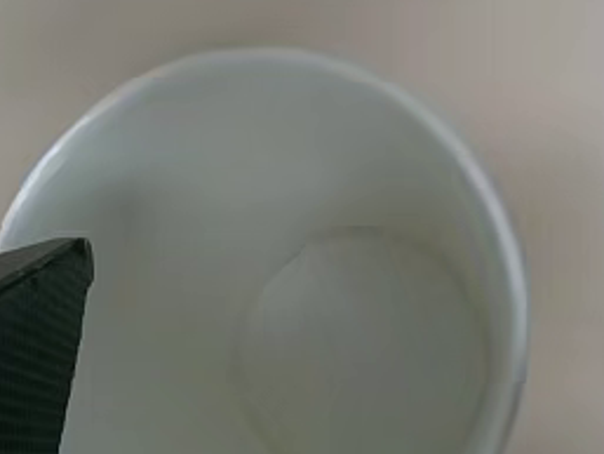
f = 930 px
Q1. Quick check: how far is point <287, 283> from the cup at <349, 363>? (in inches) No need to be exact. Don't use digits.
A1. one inch

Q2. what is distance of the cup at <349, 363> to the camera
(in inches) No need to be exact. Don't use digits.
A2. eight inches

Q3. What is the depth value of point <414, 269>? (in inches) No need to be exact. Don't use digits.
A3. eight inches

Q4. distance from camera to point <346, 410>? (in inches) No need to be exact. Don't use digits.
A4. eight inches

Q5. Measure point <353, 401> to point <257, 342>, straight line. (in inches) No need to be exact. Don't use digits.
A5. one inch

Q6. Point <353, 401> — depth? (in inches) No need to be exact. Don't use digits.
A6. eight inches

